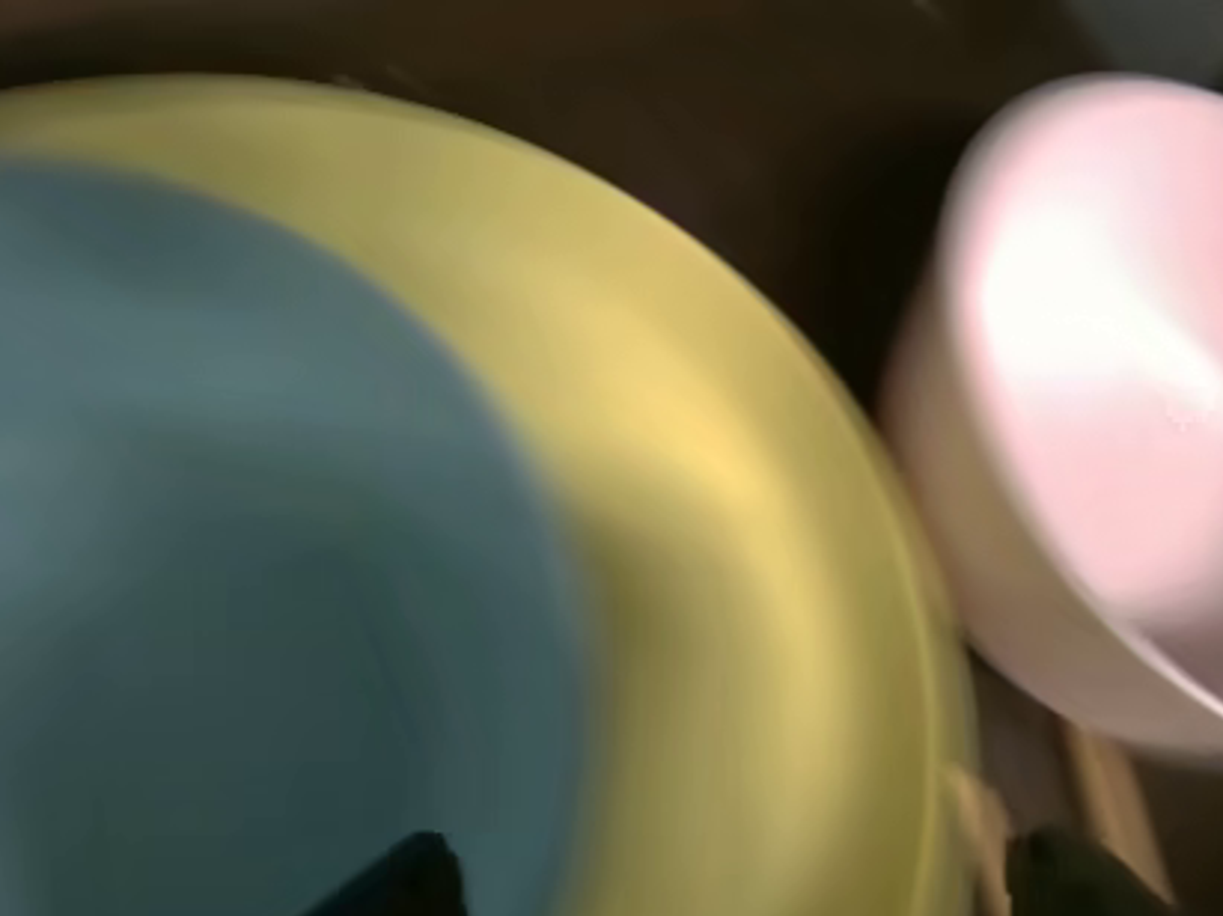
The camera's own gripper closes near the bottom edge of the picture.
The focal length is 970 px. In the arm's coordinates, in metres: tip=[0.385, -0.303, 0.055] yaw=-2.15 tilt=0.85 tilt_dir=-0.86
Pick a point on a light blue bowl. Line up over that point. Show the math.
Light blue bowl: pixel (96, 596)
Spot straight below the gripper: (614, 881)
Gap right in the picture ~ -0.075 m
Gap up in the picture ~ 0.036 m
Picture right, in the arm's axes = (cos(yaw), sin(yaw)) = (cos(-2.15), sin(-2.15)) = (-0.547, -0.837)
Picture up, in the arm's axes = (-sin(yaw), cos(yaw)) = (0.837, -0.547)
Move = gap right * picture right + gap up * picture up = -0.075 * (-0.547, -0.837) + 0.036 * (0.837, -0.547) = (0.071, 0.043) m
Target = tip + move = (0.385, -0.303) + (0.071, 0.043) = (0.456, -0.260) m
Length of the move = sqrt(0.071**2 + 0.043**2) = 0.083 m
Lined up to begin with (within 0.02 m)? 0.083 >= 0.02, so no
